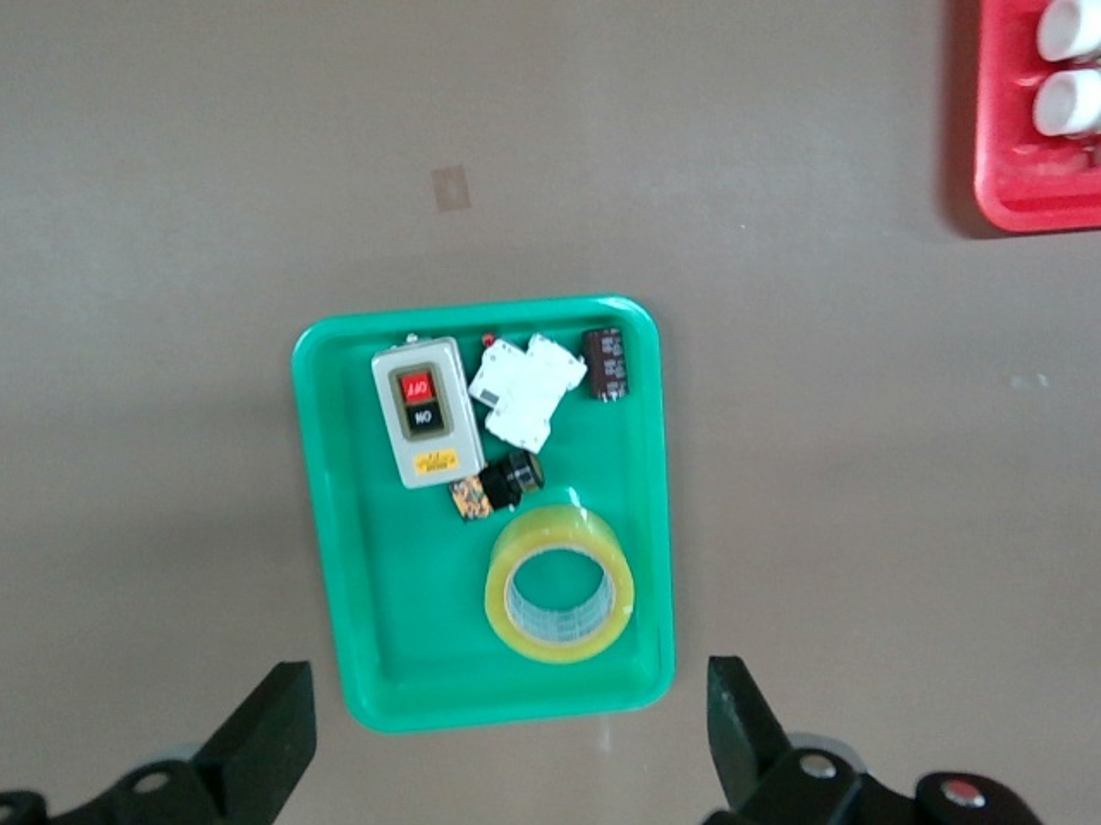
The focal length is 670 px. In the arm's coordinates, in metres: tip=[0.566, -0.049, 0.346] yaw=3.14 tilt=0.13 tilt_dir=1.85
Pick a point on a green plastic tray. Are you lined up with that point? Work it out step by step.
Green plastic tray: at (425, 666)
Where the gripper would land: (525, 413)
Error right in the image ~ -0.090 m
Error up in the image ~ -0.219 m
Image right, in the arm's axes = (cos(yaw), sin(yaw)) = (cos(3.14), sin(3.14)) = (-1.000, 0.002)
Image up, in the arm's axes = (-sin(yaw), cos(yaw)) = (-0.002, -1.000)
Move = error right * image right + error up * image up = -0.090 * (-1.000, 0.002) + (-0.219) * (-0.002, -1.000) = (0.090, 0.219) m
Target = tip + move = (0.566, -0.049) + (0.090, 0.219) = (0.656, 0.170) m
Length of the move = sqrt(0.090**2 + 0.219**2) = 0.237 m
Lined up (within 0.02 m)? 0.237 >= 0.02, so no
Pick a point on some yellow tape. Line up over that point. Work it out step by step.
Yellow tape: at (559, 636)
Where the gripper would land: (525, 413)
Error right in the image ~ 0.021 m
Error up in the image ~ -0.175 m
Image right, in the arm's axes = (cos(yaw), sin(yaw)) = (cos(3.14), sin(3.14)) = (-1.000, 0.002)
Image up, in the arm's axes = (-sin(yaw), cos(yaw)) = (-0.002, -1.000)
Move = error right * image right + error up * image up = 0.021 * (-1.000, 0.002) + (-0.175) * (-0.002, -1.000) = (-0.021, 0.175) m
Target = tip + move = (0.566, -0.049) + (-0.021, 0.175) = (0.545, 0.126) m
Length of the move = sqrt((-0.021)**2 + 0.175**2) = 0.176 m
Lined up before moving (within 0.02 m)? 0.176 >= 0.02, so no
